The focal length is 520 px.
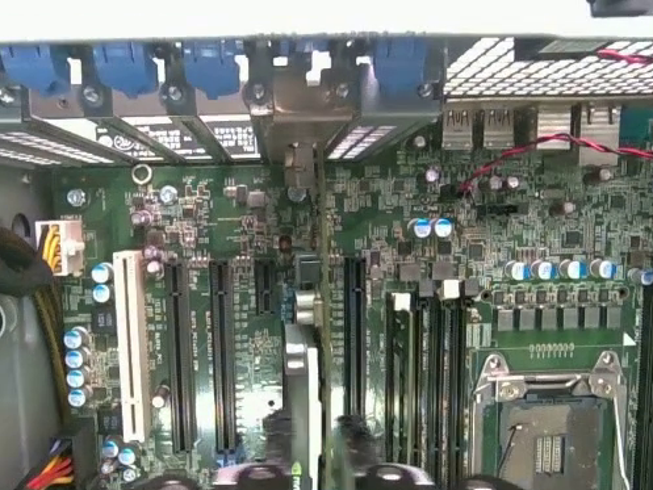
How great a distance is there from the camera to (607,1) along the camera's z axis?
0.092m

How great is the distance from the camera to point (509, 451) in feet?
0.822

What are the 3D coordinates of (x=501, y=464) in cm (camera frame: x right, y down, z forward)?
(8.5, 10.7, 25.0)

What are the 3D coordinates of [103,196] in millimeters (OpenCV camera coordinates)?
(-101, -22, 229)

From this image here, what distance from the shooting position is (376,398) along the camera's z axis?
24.3 centimetres

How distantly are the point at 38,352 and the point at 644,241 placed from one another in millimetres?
285

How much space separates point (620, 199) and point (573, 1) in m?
0.187

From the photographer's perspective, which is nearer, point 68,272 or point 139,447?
point 68,272

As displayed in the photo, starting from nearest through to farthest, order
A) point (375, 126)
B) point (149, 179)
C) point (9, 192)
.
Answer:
1. point (375, 126)
2. point (9, 192)
3. point (149, 179)

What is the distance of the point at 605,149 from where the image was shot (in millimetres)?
214

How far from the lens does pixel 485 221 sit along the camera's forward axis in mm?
245

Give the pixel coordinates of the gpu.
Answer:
(301, 401)

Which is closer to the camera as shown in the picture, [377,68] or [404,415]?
[377,68]

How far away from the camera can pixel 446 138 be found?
0.226m

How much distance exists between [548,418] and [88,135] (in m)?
0.235

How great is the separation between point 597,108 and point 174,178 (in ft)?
0.589

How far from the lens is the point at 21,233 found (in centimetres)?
21.5

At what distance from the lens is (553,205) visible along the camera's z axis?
0.246 m
